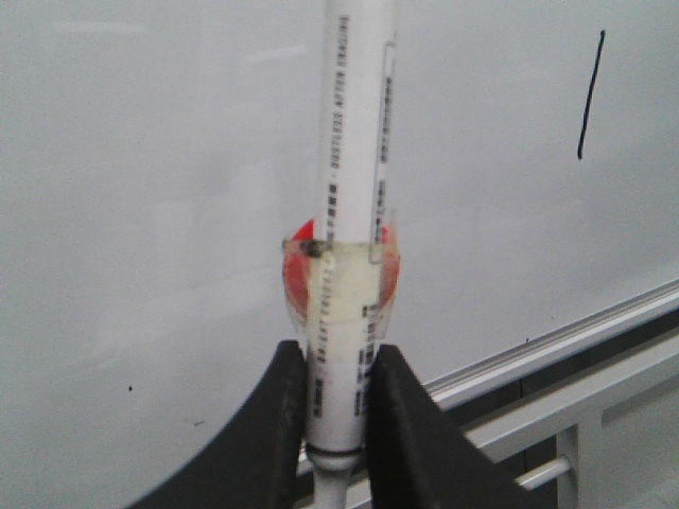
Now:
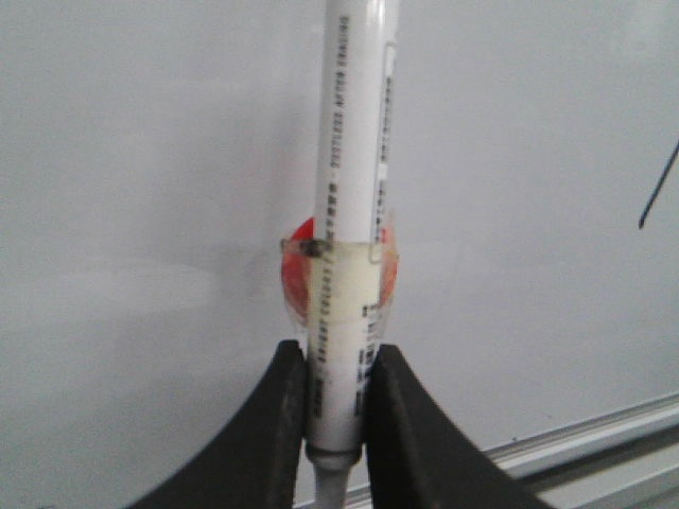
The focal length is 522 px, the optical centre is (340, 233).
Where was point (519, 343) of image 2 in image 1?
[505, 264]
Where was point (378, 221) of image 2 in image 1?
moved
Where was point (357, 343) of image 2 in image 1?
moved
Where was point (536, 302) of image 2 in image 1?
[509, 230]
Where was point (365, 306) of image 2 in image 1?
moved
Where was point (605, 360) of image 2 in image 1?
[588, 265]
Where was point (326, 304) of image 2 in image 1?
moved
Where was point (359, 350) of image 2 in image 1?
moved
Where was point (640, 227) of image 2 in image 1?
[579, 156]
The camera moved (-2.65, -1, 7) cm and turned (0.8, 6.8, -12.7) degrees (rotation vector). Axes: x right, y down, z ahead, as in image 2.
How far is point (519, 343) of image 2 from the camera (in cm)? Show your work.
Same point in image 1: (505, 264)
Lens distortion: small
Without the rotation = (505, 264) rotated by (-0.8, -6.8, 12.7) degrees = (428, 298)
Shift in x = 428 - 519 = -91 px
Pixels from centre = 428 - 340 = 88 px
Depth = (focal length × move right - pixels from centre × move ahead) / shift = (522 × (-2.65) - 88 × 7) / (-91) = (-1383.3 - 616) / (-91) = -1999.3 / (-91) = 22.0 cm
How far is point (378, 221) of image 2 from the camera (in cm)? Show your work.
Same point in image 1: it moved, so can't triangulate
Depth by eye ≈ 11.4 cm
